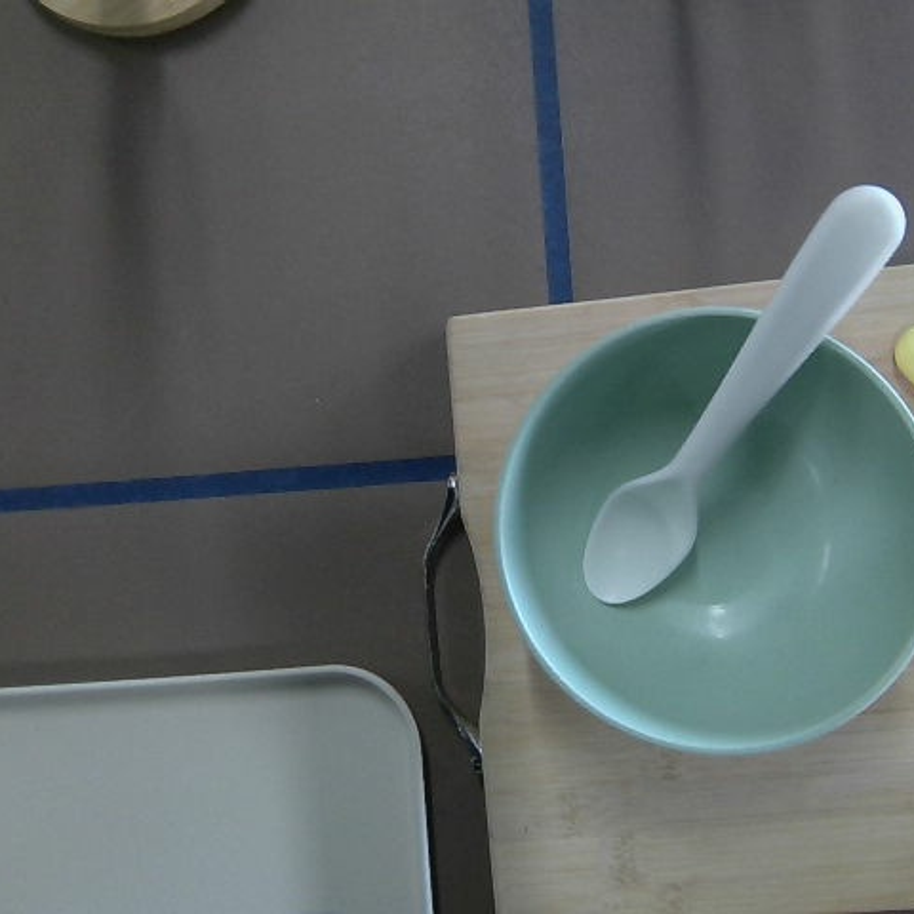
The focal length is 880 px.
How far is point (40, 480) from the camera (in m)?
0.379
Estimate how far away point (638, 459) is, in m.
0.319
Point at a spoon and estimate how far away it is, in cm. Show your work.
Position in the image: (640, 537)
Opposite edges: (594, 595), (895, 198)
Apparent size = sqrt((895 - 594)^2 + (595 - 198)^2) = 498 px
True size: about 16.1 cm
Depth = focal length * true size / apparent size = 880 * 16.1 / 498 = 28.4 cm
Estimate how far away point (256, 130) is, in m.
0.382
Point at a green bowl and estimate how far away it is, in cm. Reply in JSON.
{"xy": [798, 608], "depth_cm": 30.1}
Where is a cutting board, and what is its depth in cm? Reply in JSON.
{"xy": [903, 810], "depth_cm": 32.9}
